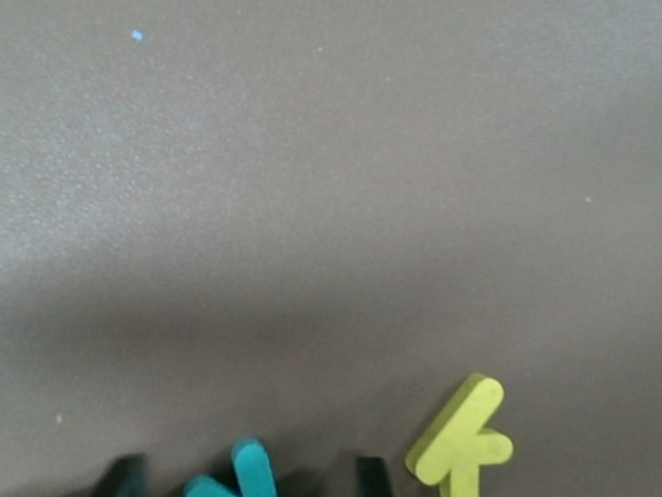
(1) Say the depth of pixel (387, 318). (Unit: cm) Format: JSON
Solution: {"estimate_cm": 16.8}
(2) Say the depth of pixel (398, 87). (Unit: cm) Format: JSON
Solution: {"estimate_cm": 17.0}
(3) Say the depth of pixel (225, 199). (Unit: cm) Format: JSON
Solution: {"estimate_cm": 15.7}
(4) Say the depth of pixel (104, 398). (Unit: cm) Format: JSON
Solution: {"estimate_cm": 14.8}
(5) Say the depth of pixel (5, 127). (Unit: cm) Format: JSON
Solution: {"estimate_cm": 14.2}
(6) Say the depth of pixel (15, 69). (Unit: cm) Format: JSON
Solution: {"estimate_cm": 14.3}
